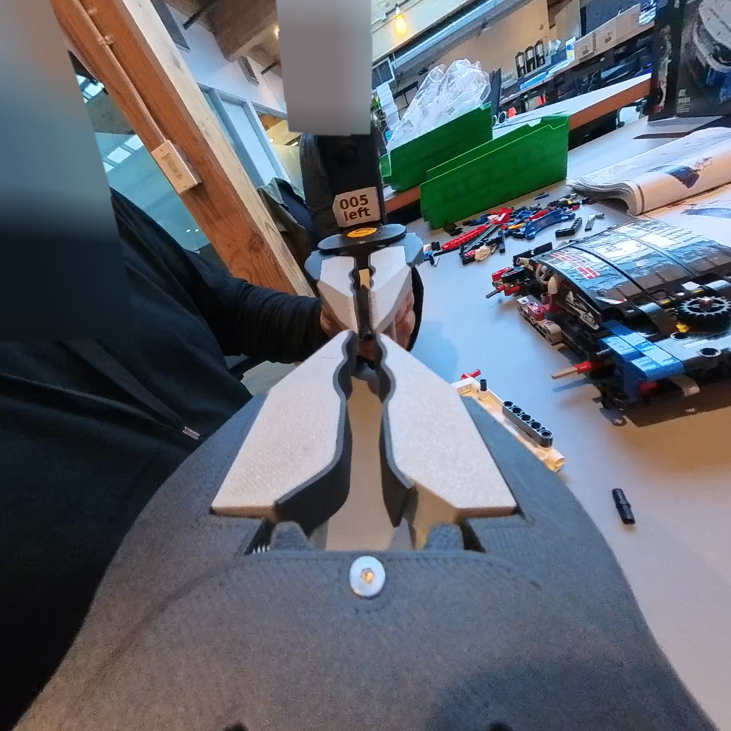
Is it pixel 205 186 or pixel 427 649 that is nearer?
pixel 427 649

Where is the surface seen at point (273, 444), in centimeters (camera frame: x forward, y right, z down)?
(7.8, -2.4, 2.0)

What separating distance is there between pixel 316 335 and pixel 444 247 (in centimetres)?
33.2

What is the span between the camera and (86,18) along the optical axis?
29.26 inches

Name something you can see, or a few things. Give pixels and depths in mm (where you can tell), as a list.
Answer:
- tiny black pin (366, 335)
- big lego car (640, 312): 176 mm

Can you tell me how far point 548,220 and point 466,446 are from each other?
1.688ft

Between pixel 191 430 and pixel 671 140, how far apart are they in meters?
0.858

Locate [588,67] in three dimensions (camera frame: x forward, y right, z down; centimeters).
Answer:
(265.9, 193.6, -258.0)

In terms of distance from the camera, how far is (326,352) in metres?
0.117

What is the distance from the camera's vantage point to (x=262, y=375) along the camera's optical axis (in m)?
0.523

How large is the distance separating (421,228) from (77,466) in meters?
0.781

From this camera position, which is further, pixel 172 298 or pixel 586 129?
pixel 586 129

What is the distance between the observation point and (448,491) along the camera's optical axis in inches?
2.65

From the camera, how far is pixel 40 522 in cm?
17.5

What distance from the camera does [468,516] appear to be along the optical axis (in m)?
0.063

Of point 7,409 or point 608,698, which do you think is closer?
point 608,698

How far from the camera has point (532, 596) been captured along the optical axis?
4.8cm

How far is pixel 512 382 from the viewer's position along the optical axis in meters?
0.249
